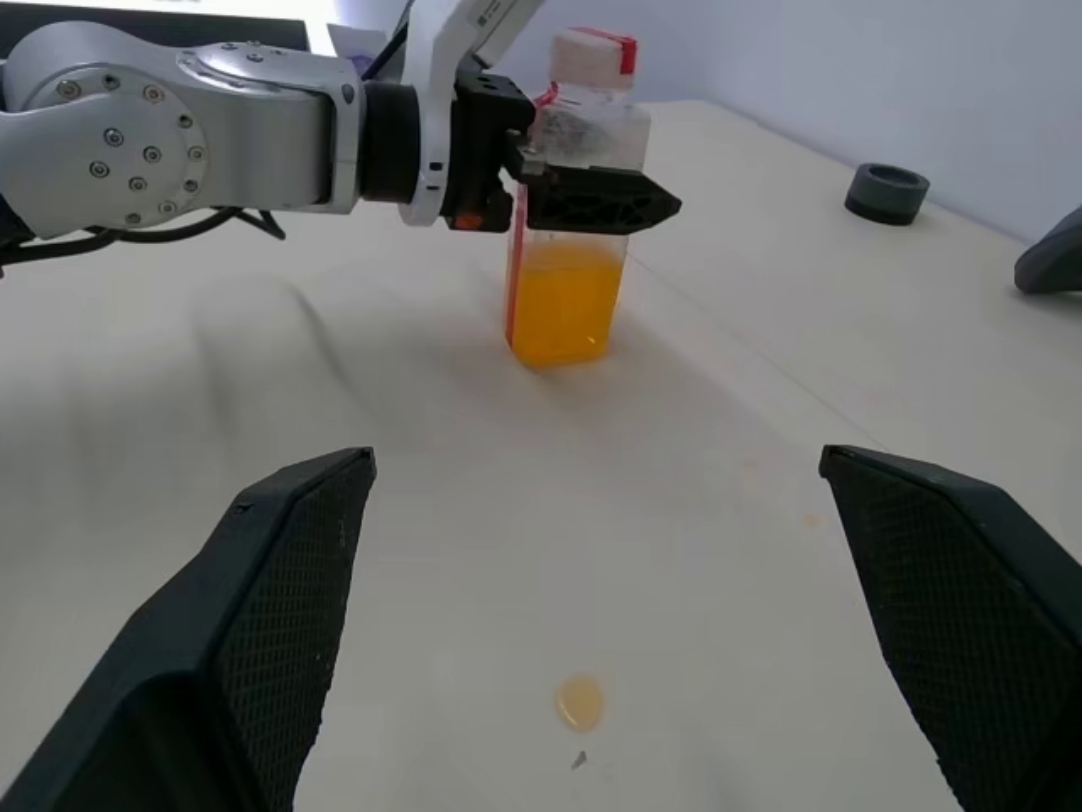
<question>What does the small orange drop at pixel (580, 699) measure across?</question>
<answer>1.6 centimeters</answer>
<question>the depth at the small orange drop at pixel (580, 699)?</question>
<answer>21.7 centimeters</answer>
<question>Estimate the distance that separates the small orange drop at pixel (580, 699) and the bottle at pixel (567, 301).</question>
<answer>19.7 centimeters</answer>
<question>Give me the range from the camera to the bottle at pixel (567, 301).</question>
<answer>34.5 centimeters</answer>
